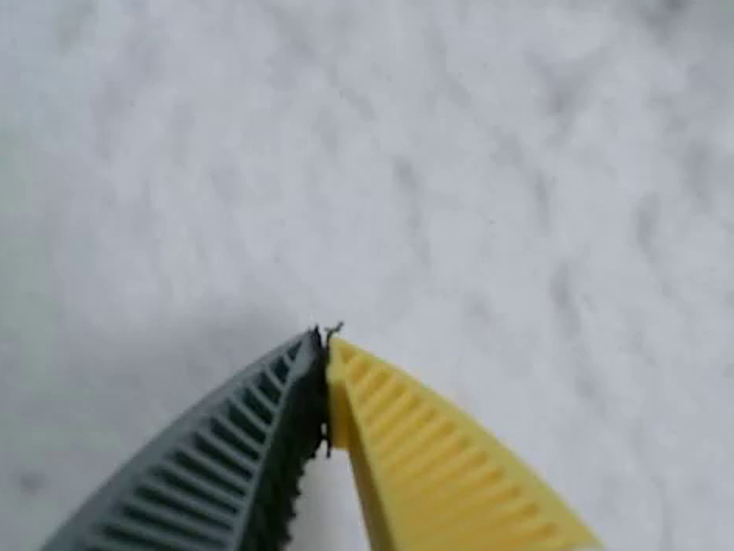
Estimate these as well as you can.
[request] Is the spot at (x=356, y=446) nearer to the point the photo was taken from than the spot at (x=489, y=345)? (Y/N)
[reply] Y
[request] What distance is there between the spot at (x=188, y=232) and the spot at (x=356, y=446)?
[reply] 6.4cm
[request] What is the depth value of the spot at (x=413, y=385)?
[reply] 11.5cm
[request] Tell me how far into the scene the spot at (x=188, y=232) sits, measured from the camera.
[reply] 14.9cm
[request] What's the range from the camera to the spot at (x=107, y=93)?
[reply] 15.4cm
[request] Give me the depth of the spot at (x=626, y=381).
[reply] 13.7cm
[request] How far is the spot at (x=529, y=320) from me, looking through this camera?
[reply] 14.0cm
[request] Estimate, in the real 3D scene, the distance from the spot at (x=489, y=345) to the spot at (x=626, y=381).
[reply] 2.7cm
